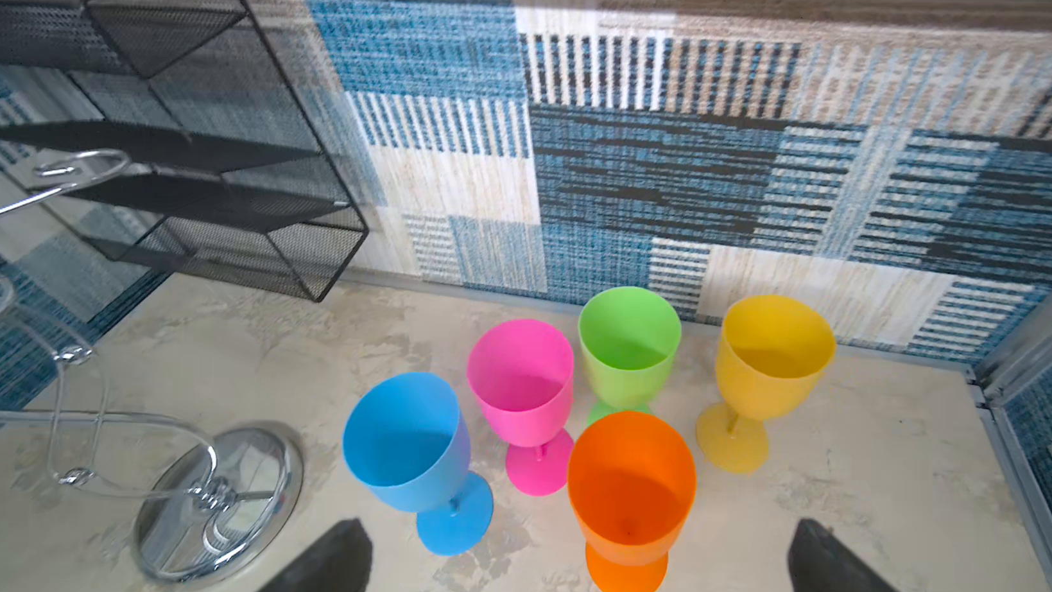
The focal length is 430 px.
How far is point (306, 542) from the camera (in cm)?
42.0
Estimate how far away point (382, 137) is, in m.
0.515
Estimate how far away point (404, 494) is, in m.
0.290
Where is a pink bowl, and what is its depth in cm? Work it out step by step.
Location: (521, 360)
Edges: (469, 383), (572, 383)
Size in the image = 572 - 469 = 103 px
True size ≈ 8.9 cm
Depth = focal length · true size / size in the image = 430 · 8.9 / 103 = 37.2 cm
